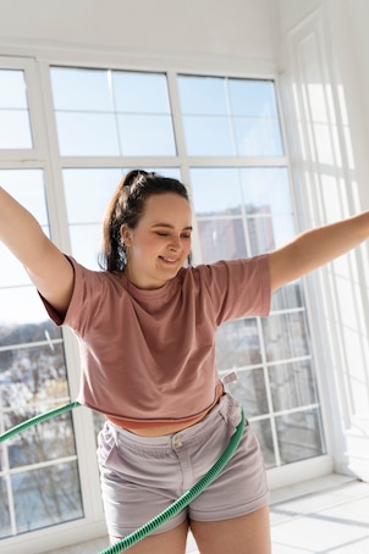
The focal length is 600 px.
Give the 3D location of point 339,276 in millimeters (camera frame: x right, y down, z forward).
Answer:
(1087, -3, 4273)

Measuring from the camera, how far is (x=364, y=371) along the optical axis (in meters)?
4.12

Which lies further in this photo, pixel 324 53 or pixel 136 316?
pixel 324 53

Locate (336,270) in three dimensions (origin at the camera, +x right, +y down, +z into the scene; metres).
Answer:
(1.08, -0.05, 4.30)

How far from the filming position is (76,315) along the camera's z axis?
139cm

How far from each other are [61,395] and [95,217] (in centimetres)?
118

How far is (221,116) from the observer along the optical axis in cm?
449

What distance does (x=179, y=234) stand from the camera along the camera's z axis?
1485 mm

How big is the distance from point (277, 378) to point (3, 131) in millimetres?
2542

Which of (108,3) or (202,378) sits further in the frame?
(108,3)

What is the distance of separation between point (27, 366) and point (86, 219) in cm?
102

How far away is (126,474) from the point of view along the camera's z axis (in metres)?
1.40

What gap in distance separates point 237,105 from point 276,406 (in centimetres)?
225

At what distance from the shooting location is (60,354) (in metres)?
3.74

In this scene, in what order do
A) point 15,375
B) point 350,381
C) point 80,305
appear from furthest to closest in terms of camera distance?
point 350,381 → point 15,375 → point 80,305

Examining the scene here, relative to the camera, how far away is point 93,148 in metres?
4.01

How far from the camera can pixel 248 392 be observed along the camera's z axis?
4281 mm

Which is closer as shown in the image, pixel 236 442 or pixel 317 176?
pixel 236 442

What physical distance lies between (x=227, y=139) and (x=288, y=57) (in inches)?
30.2

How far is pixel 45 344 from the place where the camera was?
12.2 ft

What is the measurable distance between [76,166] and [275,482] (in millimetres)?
2575

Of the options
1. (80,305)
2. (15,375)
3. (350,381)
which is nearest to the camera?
(80,305)

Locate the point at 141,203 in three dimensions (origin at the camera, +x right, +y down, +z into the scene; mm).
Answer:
(-110, -186, 1521)
